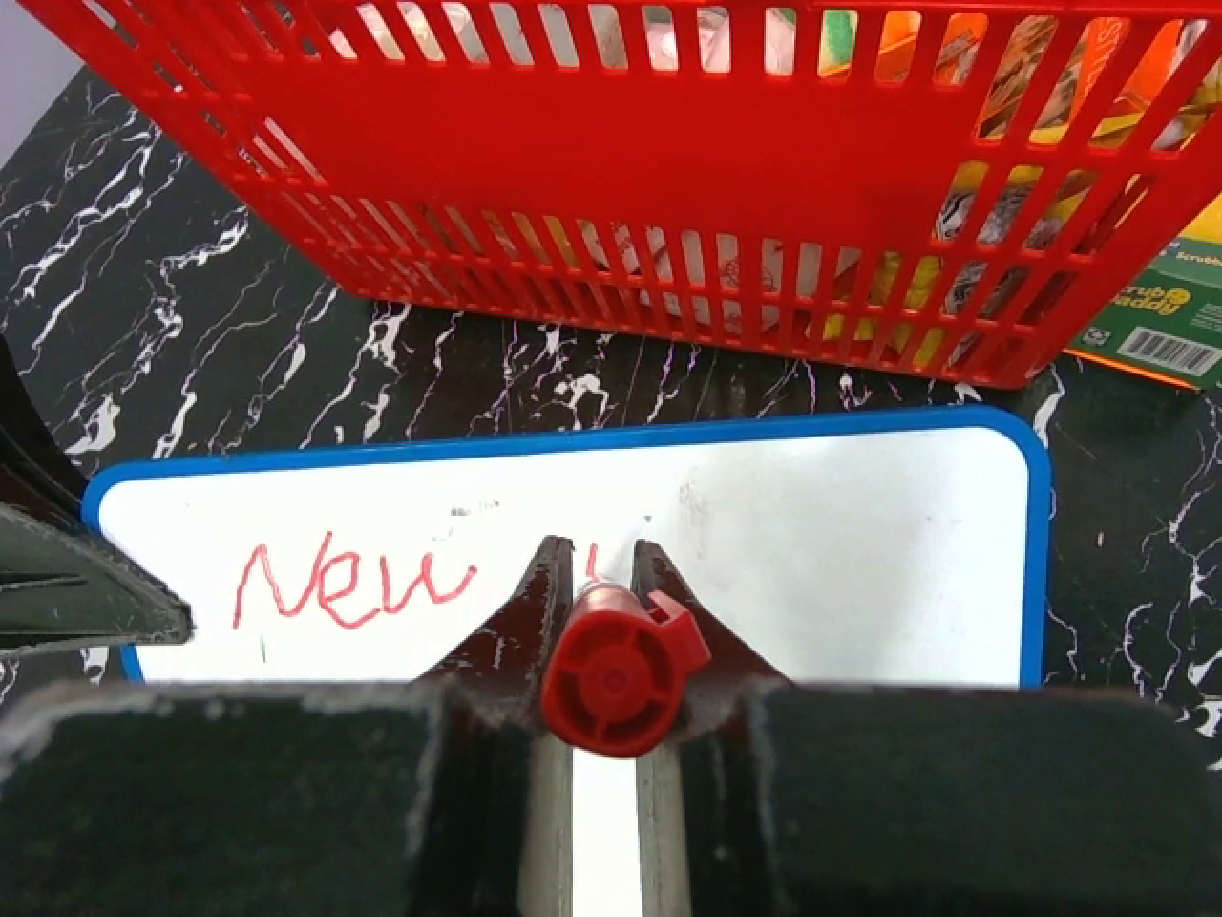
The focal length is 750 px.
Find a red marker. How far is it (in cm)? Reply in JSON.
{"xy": [613, 675], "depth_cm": 7.6}
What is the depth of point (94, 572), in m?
0.24
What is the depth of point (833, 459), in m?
0.20
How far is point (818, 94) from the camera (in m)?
0.22
